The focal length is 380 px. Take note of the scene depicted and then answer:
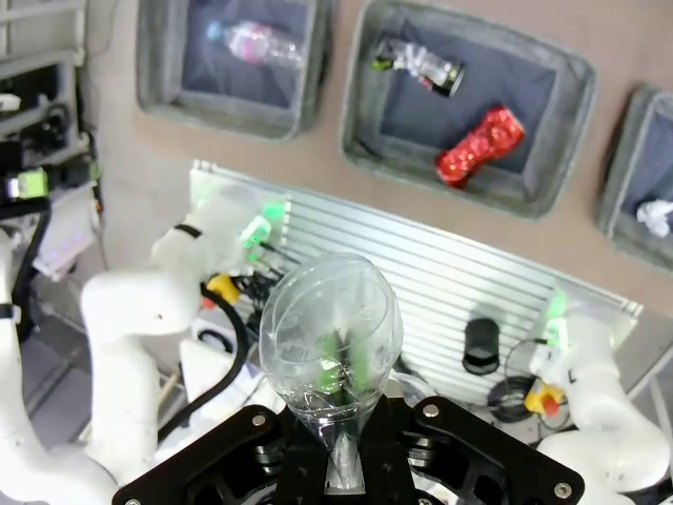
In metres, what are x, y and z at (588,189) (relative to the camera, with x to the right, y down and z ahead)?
(0.359, -0.102, 0.456)

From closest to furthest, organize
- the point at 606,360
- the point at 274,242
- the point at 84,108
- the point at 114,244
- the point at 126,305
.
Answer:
the point at 126,305, the point at 606,360, the point at 274,242, the point at 84,108, the point at 114,244

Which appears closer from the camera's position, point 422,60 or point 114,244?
point 422,60

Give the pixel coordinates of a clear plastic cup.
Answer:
[330,357]

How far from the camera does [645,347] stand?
1.451 meters

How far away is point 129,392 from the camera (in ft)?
1.681

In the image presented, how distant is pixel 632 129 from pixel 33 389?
14.997 ft

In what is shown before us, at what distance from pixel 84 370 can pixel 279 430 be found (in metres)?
4.271

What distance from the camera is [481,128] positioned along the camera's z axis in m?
0.436

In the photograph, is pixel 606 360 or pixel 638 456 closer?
pixel 638 456

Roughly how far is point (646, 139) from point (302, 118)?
47.6cm

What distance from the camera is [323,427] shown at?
94 millimetres

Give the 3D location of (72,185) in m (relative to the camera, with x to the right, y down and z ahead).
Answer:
(-1.632, -0.472, 1.962)

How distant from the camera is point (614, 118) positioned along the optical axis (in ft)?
1.285

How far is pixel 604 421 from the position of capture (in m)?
0.486

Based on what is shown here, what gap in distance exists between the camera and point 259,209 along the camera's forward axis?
0.811 m

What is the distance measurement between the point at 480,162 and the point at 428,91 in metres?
0.116

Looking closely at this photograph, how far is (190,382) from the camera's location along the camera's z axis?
3.657 feet
